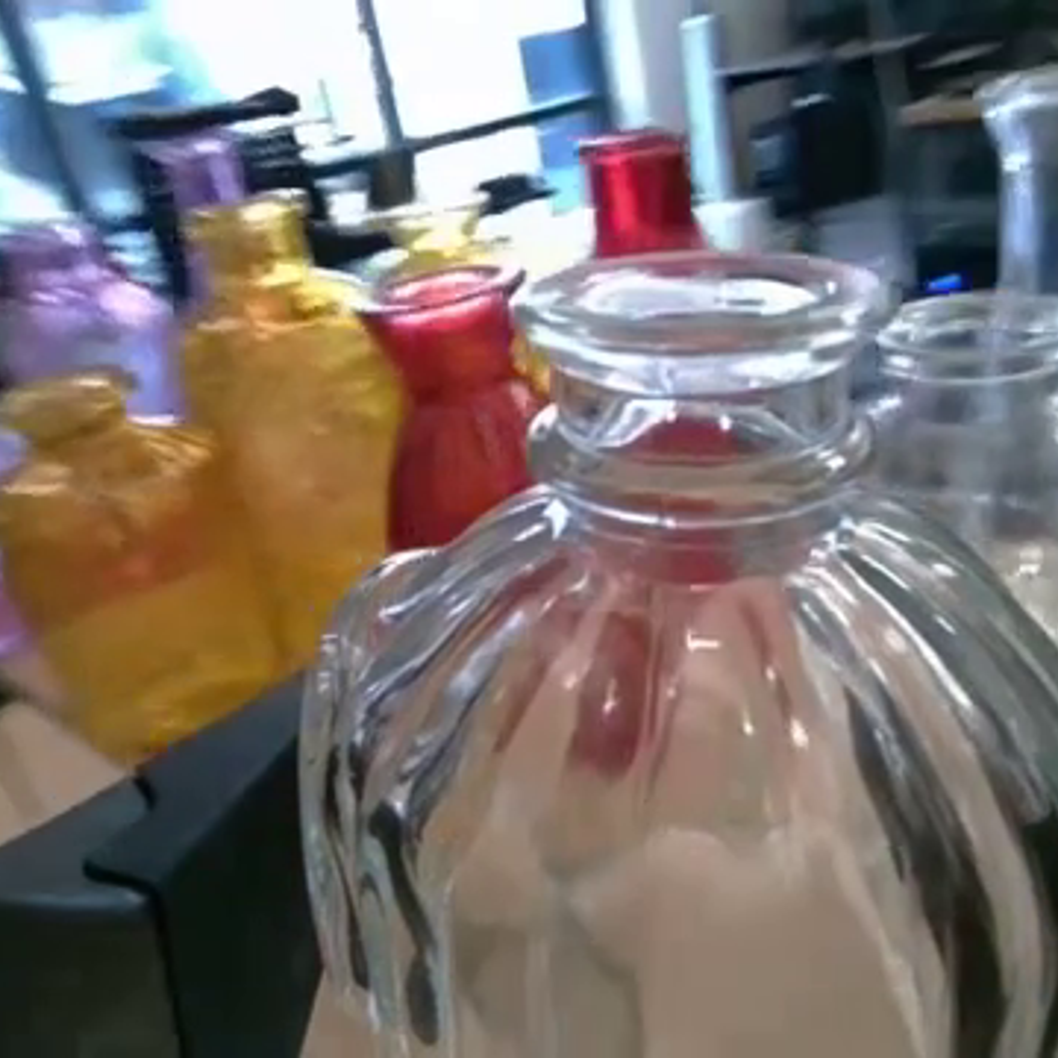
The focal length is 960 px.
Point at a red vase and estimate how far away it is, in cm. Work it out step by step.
Pixel: (639, 177)
Edge pixels: (592, 200), (688, 185)
Apparent size = sqrt((688 - 592)^2 + (200 - 185)^2) = 97 px
True size: about 2.5 cm
Depth = focal length * true size / apparent size = 960 * 2.5 / 97 = 24.7 cm
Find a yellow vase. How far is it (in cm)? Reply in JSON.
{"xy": [110, 515], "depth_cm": 23.3}
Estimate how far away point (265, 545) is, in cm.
27.1
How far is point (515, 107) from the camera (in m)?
3.54
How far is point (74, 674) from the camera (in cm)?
25.0
